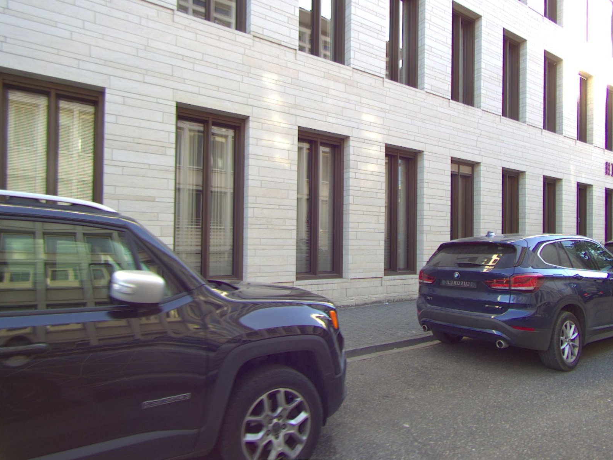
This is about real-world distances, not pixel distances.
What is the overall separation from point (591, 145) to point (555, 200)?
3483 millimetres

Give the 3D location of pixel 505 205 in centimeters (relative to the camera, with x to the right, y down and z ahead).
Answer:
(656, -78, 1254)

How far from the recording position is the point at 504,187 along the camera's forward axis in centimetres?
1235

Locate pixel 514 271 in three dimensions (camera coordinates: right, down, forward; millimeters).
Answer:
(2316, 449, 4233)

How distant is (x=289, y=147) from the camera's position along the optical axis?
7.52 m

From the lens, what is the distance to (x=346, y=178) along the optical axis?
8399 mm

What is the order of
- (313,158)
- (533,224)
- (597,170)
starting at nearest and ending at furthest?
(313,158) < (533,224) < (597,170)

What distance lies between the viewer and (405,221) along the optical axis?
9832 millimetres

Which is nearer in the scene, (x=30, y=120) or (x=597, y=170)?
(x=30, y=120)

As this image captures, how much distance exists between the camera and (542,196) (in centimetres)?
1361

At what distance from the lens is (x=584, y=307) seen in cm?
483

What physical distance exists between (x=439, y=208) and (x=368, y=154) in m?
2.74

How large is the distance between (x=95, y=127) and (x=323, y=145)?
15.4ft

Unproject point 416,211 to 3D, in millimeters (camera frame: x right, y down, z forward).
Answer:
(2801, -451, 9707)

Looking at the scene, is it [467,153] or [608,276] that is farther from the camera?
[467,153]

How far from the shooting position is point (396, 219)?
9890 mm

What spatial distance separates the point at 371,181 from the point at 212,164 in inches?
142

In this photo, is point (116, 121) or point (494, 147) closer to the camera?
point (116, 121)

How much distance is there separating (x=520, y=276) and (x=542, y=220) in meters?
10.8

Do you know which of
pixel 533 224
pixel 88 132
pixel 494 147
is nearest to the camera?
pixel 88 132

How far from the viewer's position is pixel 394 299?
28.9ft

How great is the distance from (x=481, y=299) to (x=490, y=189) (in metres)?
7.72

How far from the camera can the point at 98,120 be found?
5.89 metres
